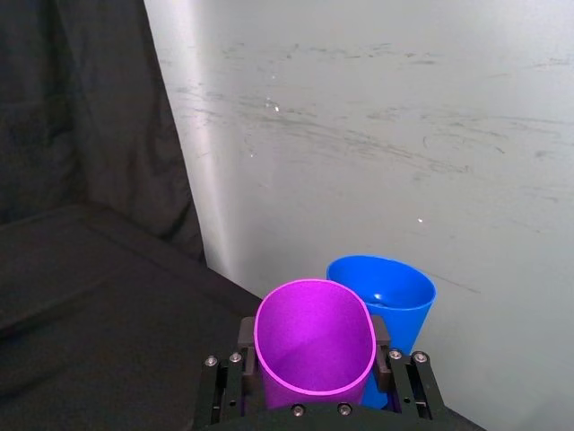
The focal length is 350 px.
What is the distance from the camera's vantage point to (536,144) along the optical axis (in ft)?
1.41

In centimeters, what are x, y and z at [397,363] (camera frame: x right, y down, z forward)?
(4.4, 5.8, 13.8)

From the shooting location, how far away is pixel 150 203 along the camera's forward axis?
33.12 inches

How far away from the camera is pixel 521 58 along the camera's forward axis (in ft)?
1.35

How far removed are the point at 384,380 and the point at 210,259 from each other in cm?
96.4

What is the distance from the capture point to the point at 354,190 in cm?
64.3

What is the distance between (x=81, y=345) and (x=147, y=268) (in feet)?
0.50

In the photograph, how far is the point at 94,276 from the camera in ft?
1.70

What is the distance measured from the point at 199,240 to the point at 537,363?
0.74 meters

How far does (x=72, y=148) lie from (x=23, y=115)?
10.0 cm

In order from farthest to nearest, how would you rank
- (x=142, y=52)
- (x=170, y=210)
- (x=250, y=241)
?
(x=250, y=241)
(x=170, y=210)
(x=142, y=52)

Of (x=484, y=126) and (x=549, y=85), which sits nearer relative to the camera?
(x=549, y=85)

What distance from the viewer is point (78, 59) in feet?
2.25

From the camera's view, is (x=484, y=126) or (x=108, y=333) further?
(x=484, y=126)

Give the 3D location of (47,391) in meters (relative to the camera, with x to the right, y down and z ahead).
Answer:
(-0.238, 0.174, 0.349)

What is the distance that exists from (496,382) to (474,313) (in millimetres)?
132

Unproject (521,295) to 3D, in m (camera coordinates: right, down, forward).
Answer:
(0.339, 0.115, 0.504)

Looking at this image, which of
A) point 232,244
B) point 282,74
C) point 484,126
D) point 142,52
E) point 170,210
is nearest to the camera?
point 484,126

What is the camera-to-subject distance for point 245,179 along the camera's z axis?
2.817 ft

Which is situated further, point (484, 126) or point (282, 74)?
point (282, 74)

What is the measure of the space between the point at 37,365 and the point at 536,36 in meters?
0.66

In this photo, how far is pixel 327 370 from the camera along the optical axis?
0.574ft

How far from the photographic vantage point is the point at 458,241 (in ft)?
1.77
